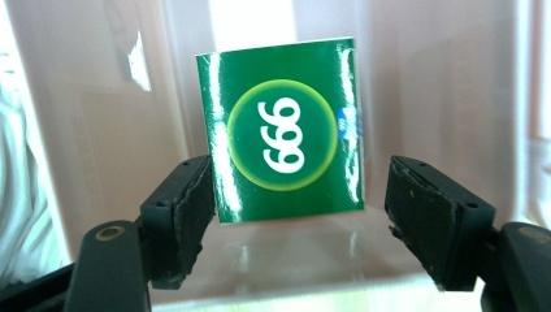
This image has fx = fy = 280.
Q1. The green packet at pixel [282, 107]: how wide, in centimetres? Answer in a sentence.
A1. The breadth of the green packet at pixel [282, 107] is about 7.4 centimetres.

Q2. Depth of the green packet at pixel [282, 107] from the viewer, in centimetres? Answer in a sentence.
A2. The z-distance from the camera to the green packet at pixel [282, 107] is 13.5 centimetres.

